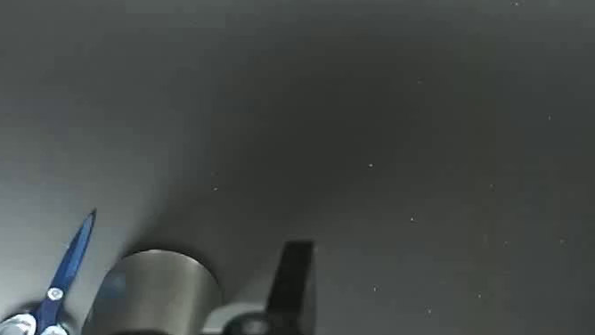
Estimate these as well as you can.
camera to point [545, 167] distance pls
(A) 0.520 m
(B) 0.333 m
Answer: A
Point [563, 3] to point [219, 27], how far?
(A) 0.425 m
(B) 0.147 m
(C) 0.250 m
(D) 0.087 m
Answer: C
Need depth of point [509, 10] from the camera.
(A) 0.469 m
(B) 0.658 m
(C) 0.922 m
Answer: A
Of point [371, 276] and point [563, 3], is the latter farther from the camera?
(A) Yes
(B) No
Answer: B
